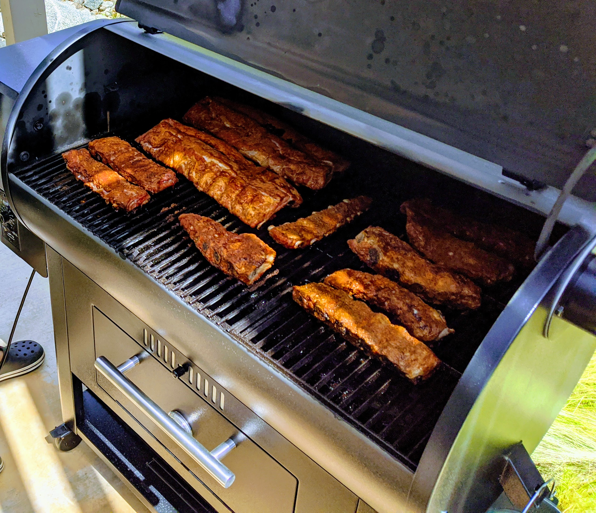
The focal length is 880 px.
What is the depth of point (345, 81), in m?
1.298
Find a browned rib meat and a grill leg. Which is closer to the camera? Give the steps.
Browned rib meat: at (216, 172), depth ≈ 161.0 cm
Grill leg: at (60, 337), depth ≈ 178.5 cm
Comparison: 161.0 < 178.5
Closer: browned rib meat
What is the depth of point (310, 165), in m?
1.632
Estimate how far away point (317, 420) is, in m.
1.191
